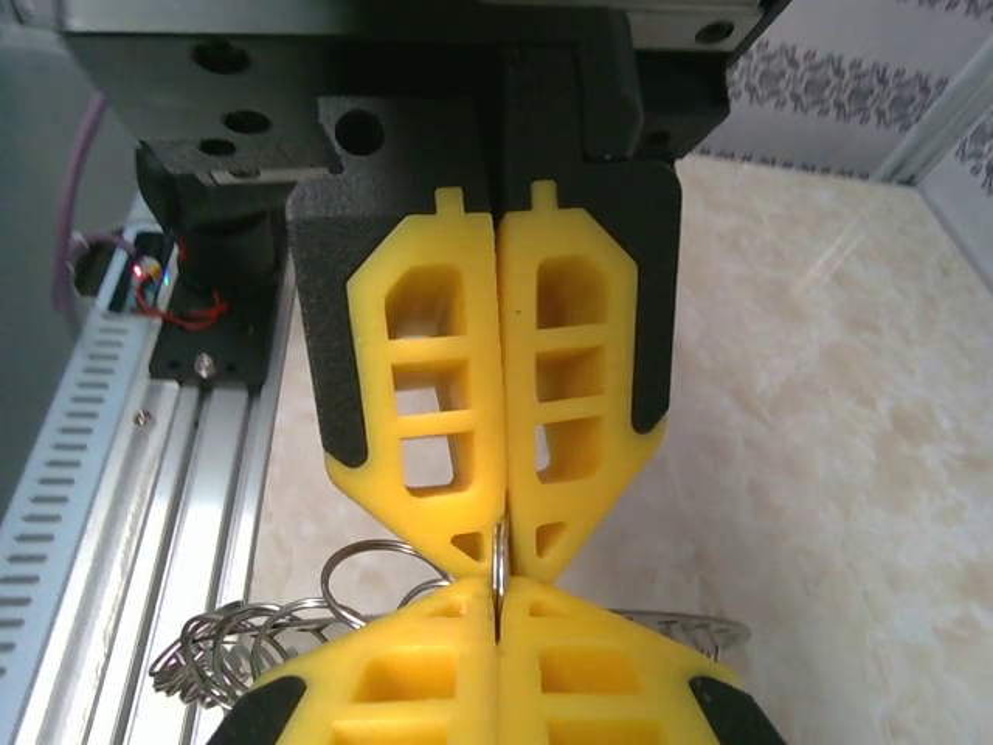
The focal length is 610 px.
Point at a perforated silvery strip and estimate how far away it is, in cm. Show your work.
Location: (53, 497)
Edges: (10, 510), (79, 533)
Span in the image = sqrt((79 - 10)**2 + (533 - 510)**2) = 73 px
True span ~ 3.9 cm
Depth = focal length * true span / span in the image = 610 * 3.9 / 73 = 32.6 cm
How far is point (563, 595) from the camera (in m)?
0.083
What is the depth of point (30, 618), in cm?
30.0
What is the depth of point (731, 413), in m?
0.474
